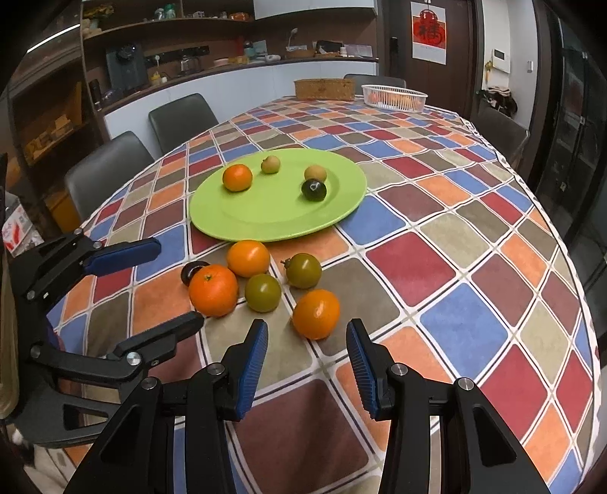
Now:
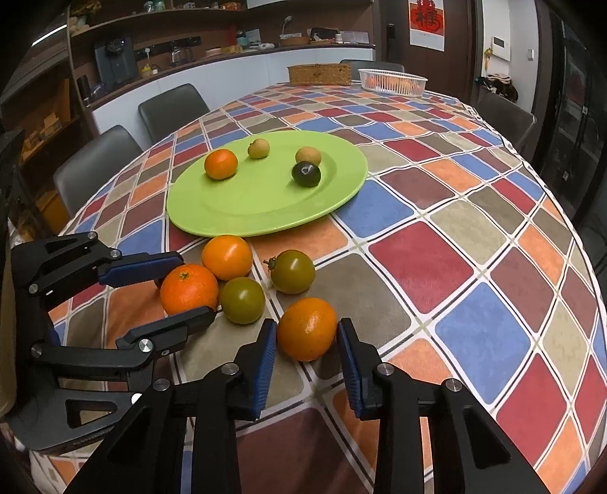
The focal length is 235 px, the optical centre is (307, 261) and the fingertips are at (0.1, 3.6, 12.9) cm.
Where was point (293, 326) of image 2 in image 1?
[303, 312]
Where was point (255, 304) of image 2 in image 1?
[274, 295]
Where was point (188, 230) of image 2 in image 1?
[213, 235]
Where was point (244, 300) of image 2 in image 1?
[264, 292]
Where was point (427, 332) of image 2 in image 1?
[413, 321]
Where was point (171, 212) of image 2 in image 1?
[194, 219]
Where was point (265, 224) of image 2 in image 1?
[279, 232]
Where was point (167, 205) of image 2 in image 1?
[188, 212]
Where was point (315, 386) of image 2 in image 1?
[321, 361]
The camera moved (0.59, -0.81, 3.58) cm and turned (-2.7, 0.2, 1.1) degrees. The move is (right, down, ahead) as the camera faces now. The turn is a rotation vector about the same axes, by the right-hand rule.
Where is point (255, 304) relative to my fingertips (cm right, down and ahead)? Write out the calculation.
In image 1: (274, 295)
Lens distortion: small
With the camera's turn undone = (274, 295) rotated by (2.7, -0.2, -1.1) degrees = (274, 284)
Disparity in y = 284 - 304 = -20 px
Pixels from centre = 284 - 261 = 23 px
Depth = (focal length · move down - pixels from centre · move ahead) / disparity = (235 · (-0.81) - 23 · 3.58) / (-20) = (-190.35 - 82.34) / (-20) = -272.69 / (-20) = 13.6 cm
Right of the camera = (x - centre x) · depth / focal length = (255 - 307) · 13.6 / 235 = -3.0 cm
Down from the camera = (y - centre y) · depth / focal length = (304 - 261) · 13.6 / 235 = 2.5 cm
From the fingertips = (right, down, depth) - fingertips = (-3.0, 2.5, 13.6) - (0.1, 3.6, 12.9) = (-3.1, -1.1, 0.7) cm
Is that point where the fingertips would close? maybe
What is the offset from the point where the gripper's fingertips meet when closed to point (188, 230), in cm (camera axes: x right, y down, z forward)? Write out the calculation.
In image 1: (213, 235)
Lens distortion: too large to triangulate
Depth ≈ 17.6 cm
Right of the camera ≈ -9.9 cm
Down from the camera ≈ -2.6 cm
From the fingertips = (right, down, depth) - fingertips = (-9.9, -2.6, 17.6) - (0.1, 3.6, 12.9) = (-10.0, -6.2, 4.7) cm
Is that point where the fingertips would close? no
